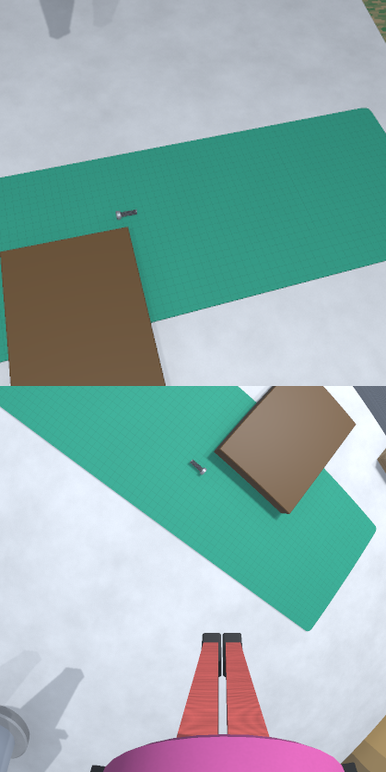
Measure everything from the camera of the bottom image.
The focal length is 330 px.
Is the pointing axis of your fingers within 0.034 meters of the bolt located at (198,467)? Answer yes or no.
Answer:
No.
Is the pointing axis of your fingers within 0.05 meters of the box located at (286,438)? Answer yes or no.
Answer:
No.
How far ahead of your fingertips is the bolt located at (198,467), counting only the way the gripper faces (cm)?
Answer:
About 25.7 centimeters.
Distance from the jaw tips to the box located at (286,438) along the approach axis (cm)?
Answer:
About 28.1 centimeters.
